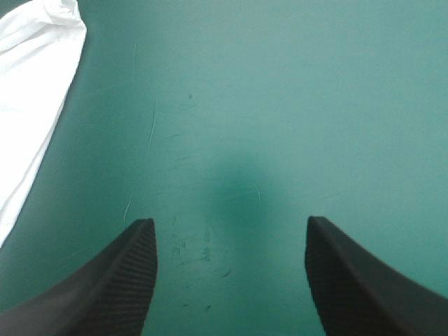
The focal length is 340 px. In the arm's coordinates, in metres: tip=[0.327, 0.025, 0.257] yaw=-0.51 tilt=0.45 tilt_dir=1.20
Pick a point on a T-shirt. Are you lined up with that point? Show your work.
T-shirt: at (29, 91)
Where the gripper would land: (237, 206)
Gap right in the image ≈ -0.184 m
Gap up in the image ≈ 0.098 m
Image right, in the arm's axes = (cos(yaw), sin(yaw)) = (cos(-0.51), sin(-0.51)) = (0.873, -0.488)
Image up, in the arm's axes = (-sin(yaw), cos(yaw)) = (0.488, 0.873)
Move = gap right * image right + gap up * image up = -0.184 * (0.873, -0.488) + 0.098 * (0.488, 0.873) = (-0.113, 0.175) m
New position = tip + move = (0.327, 0.025) + (-0.113, 0.175) = (0.214, 0.200) m
Distance to move = sqrt((-0.113)^2 + 0.175^2) = 0.208 m
Lined up (within 0.02 m)? 0.208 >= 0.02, so no
